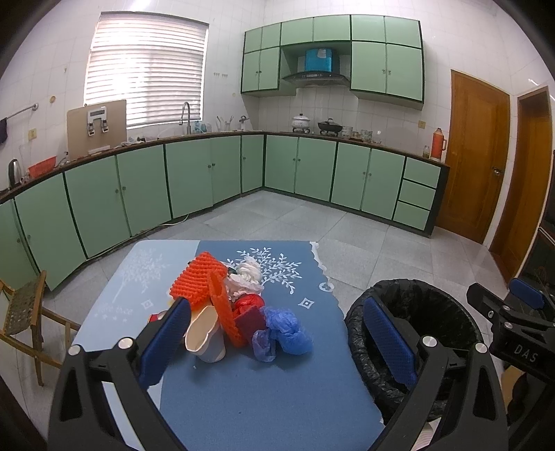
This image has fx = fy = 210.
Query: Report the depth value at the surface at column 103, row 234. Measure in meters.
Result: about 1.21 metres
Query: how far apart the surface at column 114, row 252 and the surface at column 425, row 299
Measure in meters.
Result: about 1.91 metres
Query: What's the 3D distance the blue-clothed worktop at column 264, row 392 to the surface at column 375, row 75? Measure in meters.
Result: about 2.44 metres
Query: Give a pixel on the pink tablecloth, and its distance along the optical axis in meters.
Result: no pink tablecloth visible
